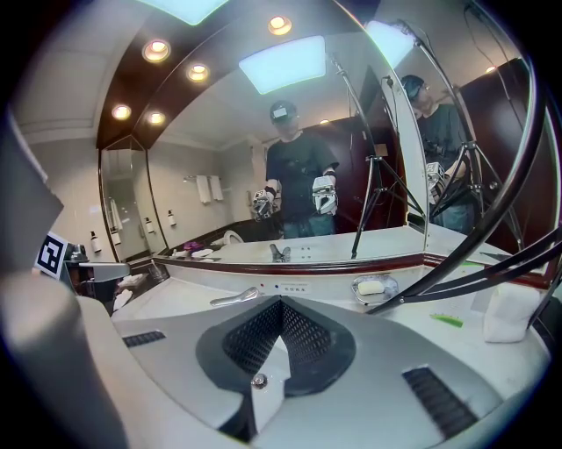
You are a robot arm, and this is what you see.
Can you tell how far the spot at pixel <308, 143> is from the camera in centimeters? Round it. ~78 cm
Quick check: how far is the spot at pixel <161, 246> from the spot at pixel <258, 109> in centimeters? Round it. ~189 cm
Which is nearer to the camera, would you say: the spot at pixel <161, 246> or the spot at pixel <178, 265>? the spot at pixel <178, 265>
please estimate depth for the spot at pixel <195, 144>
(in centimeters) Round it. ~144 cm
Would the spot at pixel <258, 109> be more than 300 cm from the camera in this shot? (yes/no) no
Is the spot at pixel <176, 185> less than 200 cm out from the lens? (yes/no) yes
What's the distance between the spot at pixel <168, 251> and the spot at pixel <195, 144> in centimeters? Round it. ~142 cm
